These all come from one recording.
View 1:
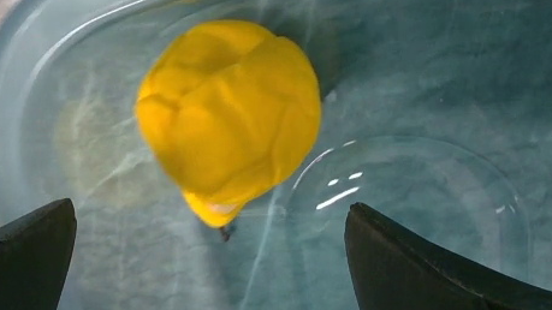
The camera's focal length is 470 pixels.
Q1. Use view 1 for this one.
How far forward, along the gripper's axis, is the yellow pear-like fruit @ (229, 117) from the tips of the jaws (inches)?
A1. 0.6

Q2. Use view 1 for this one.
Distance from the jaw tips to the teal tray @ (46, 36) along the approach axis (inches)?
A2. 3.9

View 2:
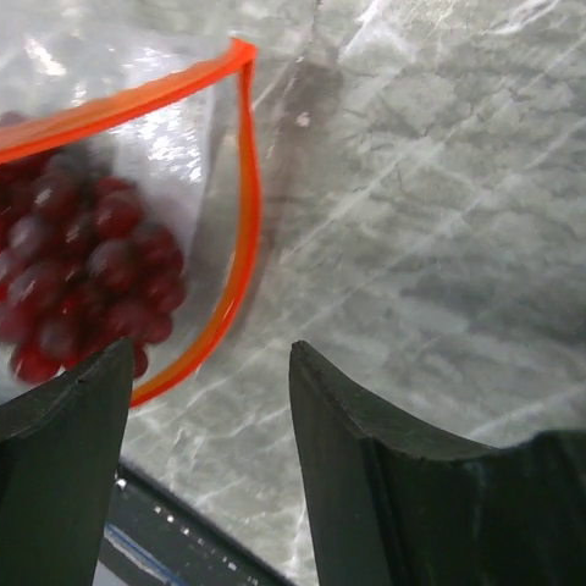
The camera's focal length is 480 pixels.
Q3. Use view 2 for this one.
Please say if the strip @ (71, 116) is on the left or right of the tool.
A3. left

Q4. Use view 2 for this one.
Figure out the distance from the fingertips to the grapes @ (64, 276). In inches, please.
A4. 3.2

